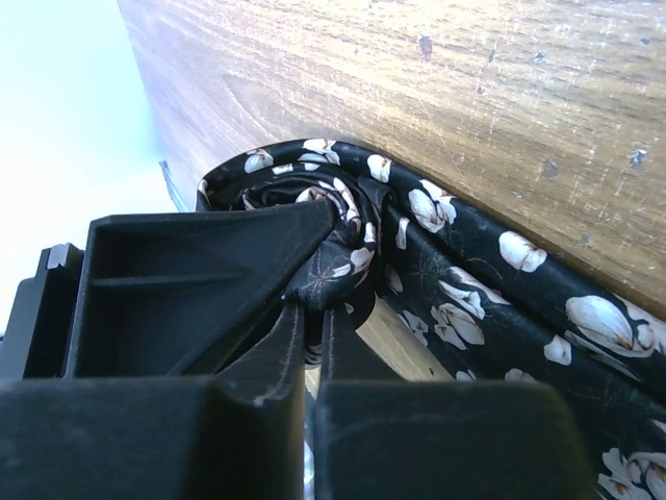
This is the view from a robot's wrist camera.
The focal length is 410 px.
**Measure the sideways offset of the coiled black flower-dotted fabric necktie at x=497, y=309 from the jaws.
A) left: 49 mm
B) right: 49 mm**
B) right: 49 mm

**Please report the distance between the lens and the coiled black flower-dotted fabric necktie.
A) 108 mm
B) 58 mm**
A) 108 mm

